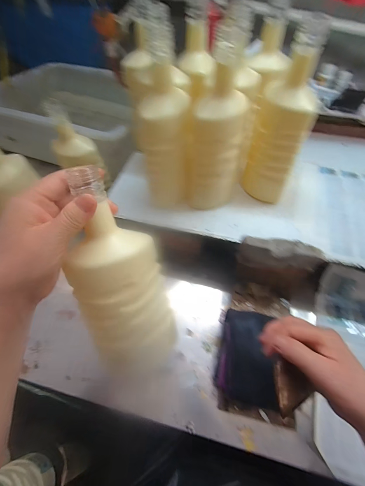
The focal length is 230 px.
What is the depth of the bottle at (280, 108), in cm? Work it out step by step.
Edges: (316, 13), (265, 203)
True span ≈ 30.9 cm
Apparent span = sqrt((316 - 265)^2 + (203 - 13)^2) = 197 px
Distance from the camera = focal length * true span / apparent span = 230 * 30.9 / 197 = 36.1 cm
